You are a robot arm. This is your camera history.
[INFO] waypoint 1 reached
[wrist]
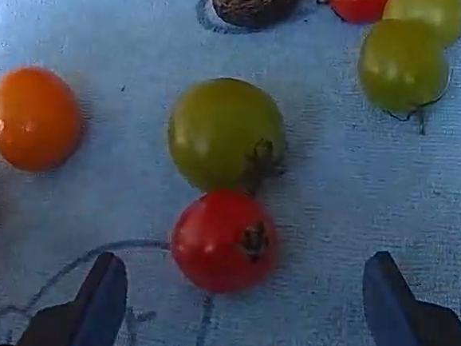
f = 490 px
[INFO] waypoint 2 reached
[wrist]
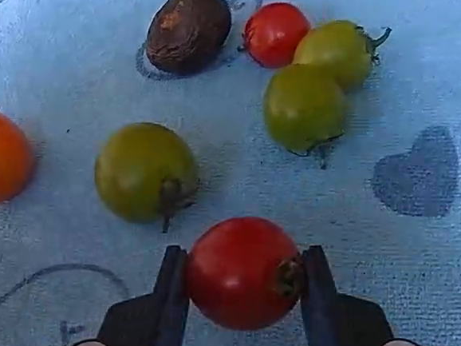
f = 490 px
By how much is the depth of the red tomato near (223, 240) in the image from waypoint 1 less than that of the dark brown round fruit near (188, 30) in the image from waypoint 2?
78 mm
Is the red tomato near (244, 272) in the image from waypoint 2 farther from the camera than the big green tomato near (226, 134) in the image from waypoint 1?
no
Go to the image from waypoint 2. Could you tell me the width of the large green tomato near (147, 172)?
approximately 35 mm
